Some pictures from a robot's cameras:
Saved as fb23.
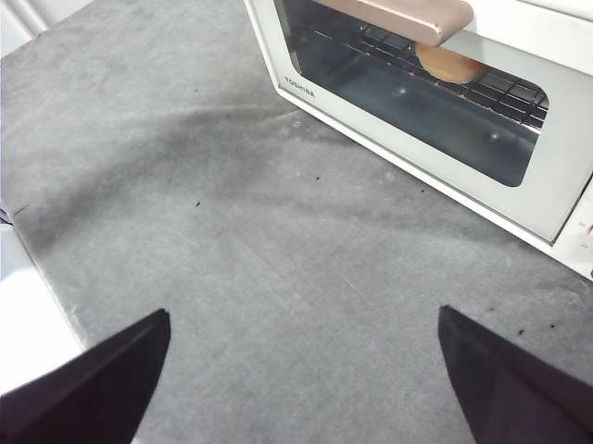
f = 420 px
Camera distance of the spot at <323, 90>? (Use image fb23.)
Roughly 39.8 cm.

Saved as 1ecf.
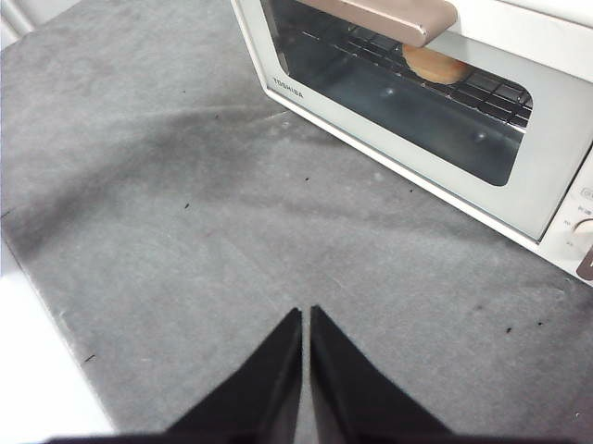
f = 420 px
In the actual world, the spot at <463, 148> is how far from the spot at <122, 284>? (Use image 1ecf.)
approx 32.7 cm

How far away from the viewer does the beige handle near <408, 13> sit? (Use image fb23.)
Depth: 20.0 cm.

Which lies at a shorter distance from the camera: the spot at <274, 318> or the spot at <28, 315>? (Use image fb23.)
It's the spot at <274, 318>.

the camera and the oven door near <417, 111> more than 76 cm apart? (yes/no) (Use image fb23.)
No

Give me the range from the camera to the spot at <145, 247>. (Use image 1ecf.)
Approximately 39.9 cm.

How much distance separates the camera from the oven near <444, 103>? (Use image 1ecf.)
Close to 38.7 cm.

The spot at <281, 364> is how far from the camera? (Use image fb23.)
Approximately 31.9 cm.

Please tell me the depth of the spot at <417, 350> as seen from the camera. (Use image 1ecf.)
30.4 cm.

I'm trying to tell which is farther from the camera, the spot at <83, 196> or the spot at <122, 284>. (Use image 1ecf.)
The farther one is the spot at <83, 196>.

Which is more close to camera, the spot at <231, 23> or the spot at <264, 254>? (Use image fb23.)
That would be the spot at <264, 254>.

